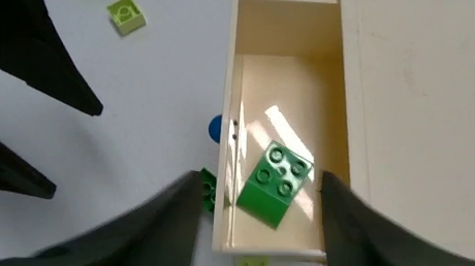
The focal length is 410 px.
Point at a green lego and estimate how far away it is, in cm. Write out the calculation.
Pixel: (276, 180)
Edge pixels: (254, 215), (293, 152)
Span in pixels = √((293 - 254)² + (215 - 152)²) = 74 px
True span ≈ 4.8 cm
Depth = focal length × true span / span in pixels = 410 × 4.8 / 74 = 26.6 cm
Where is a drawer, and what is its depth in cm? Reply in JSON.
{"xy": [444, 86], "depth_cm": 22.5}
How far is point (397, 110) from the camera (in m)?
0.219
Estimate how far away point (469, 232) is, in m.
0.202
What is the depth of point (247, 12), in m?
0.253
